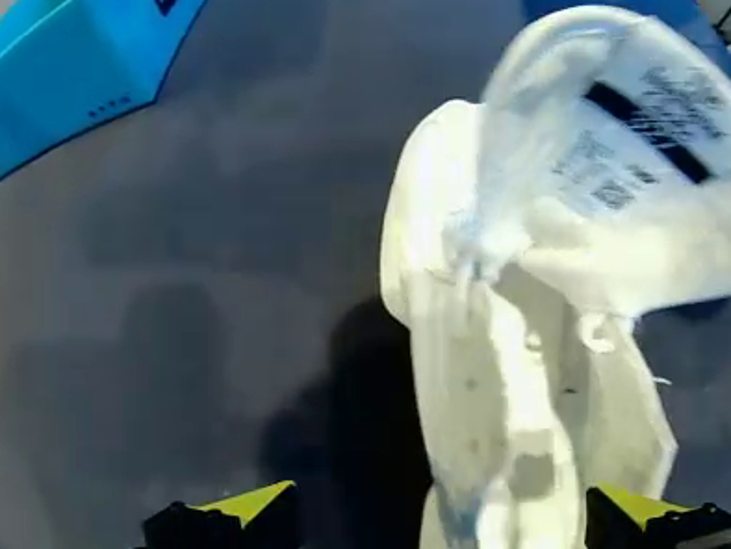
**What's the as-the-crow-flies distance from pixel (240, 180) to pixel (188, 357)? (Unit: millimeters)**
around 115 mm

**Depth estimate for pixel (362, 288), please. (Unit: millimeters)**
around 218 mm

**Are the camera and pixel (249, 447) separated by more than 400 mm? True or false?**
false

